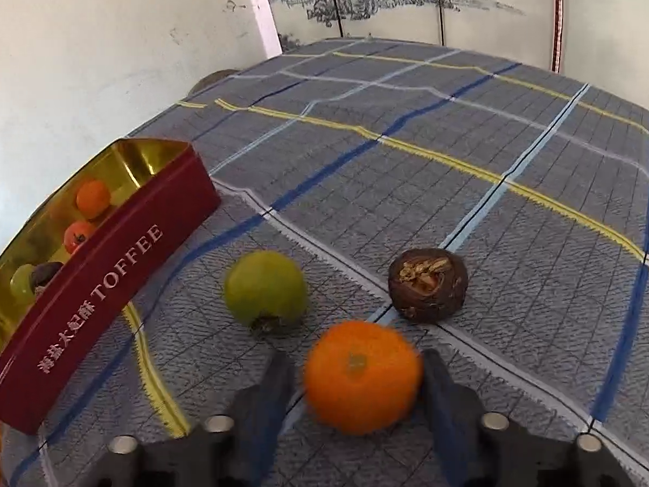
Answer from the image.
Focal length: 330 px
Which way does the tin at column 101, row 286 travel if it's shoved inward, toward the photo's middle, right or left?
right
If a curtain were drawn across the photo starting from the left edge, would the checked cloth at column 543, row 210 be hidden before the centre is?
no
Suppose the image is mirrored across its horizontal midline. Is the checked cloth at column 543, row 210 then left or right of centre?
right
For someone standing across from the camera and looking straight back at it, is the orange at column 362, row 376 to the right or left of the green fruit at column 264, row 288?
left
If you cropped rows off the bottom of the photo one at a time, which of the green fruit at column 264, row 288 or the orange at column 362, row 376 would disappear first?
the orange
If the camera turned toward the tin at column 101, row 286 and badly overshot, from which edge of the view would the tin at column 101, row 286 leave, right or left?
right
